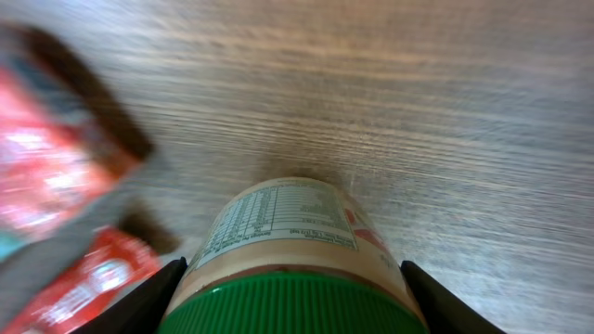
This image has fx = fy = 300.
The z-distance from the camera to the spot at pixel column 131, row 279 is 14.0 centimetres.
Between the spot at pixel column 279, row 224 and the spot at pixel column 496, row 309, the lens is nearest to the spot at pixel column 279, row 224.
The camera depth at the spot at pixel column 211, row 289 is 6.2 centimetres.
